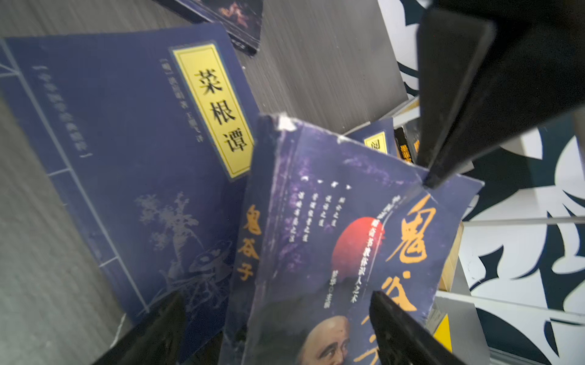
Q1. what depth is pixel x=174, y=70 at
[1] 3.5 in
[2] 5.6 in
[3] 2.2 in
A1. 2

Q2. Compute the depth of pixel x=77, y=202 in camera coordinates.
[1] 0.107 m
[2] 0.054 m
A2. 1

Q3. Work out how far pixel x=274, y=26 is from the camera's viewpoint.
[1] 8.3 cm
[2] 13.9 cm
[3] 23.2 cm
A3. 3

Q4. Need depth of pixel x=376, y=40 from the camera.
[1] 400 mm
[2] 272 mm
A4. 1

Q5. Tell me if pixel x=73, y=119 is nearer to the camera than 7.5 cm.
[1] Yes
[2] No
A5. 2

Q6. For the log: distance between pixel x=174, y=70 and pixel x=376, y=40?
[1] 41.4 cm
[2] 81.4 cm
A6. 1

